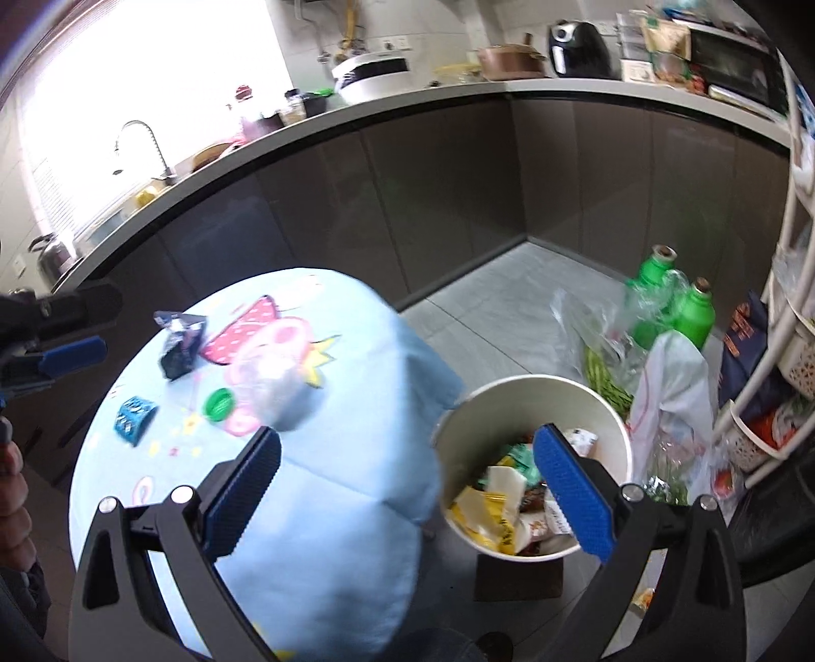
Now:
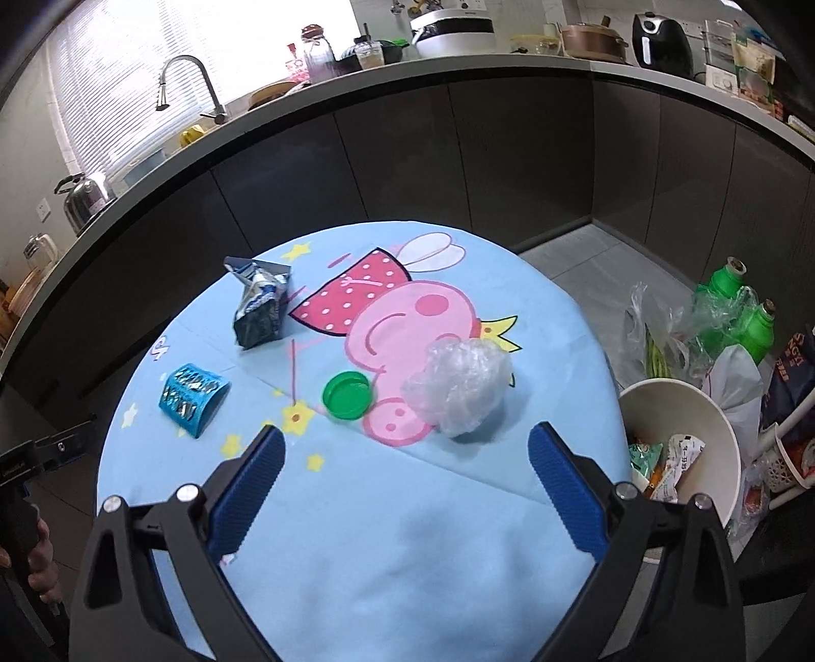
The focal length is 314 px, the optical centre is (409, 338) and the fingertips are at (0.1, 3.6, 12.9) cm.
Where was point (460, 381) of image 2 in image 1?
[260, 384]
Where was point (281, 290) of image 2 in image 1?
[192, 334]
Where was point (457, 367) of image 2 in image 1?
[259, 374]
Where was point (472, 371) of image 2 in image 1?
[269, 376]
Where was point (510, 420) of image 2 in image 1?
[311, 414]
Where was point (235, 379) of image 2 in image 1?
[162, 403]
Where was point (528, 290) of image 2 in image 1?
[357, 312]
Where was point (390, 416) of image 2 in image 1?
[241, 416]
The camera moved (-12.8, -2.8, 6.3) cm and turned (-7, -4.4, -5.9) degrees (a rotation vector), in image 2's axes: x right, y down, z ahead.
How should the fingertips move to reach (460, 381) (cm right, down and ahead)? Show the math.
Match in image 1: (260, 384)
Lens distortion: too large to triangulate
Depth by eye ≈ 17.0 cm
Right of the camera = (x − centre x) × depth / focal length = (460 − 409) × 17.0 / 314 = 2.8 cm
Down from the camera = (y − centre y) × depth / focal length = (381 − 338) × 17.0 / 314 = 2.3 cm
Offset = (right, down, depth) − fingertips = (2.8, 2.3, 17.0) − (0.1, 3.6, 12.9) = (2.7, -1.3, 4.1) cm
Between the fingers? no
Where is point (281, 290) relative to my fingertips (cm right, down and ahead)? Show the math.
Match in image 1: (192, 334)
Lens distortion: too large to triangulate
Depth by eye ≈ 29.7 cm
Right of the camera ≈ -12.9 cm
Down from the camera ≈ -5.0 cm
Offset = (right, down, depth) − fingertips = (-12.9, -5.0, 29.7) − (0.1, 3.6, 12.9) = (-13.0, -8.6, 16.8) cm
Between the fingers? no
